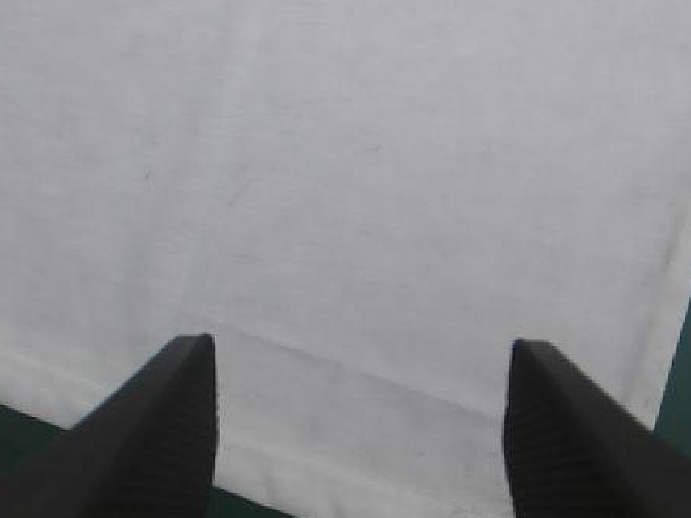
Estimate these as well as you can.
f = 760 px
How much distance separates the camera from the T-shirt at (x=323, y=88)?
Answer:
26.2 cm.
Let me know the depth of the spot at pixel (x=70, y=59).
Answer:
Approximately 27.9 cm.
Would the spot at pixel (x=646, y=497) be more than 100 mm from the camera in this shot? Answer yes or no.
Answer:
No.
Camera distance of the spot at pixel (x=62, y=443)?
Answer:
About 8.9 cm from the camera.
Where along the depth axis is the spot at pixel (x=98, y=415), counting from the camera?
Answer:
Approximately 9.5 cm.
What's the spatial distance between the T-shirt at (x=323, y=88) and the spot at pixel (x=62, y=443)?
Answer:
I get 19.2 cm.
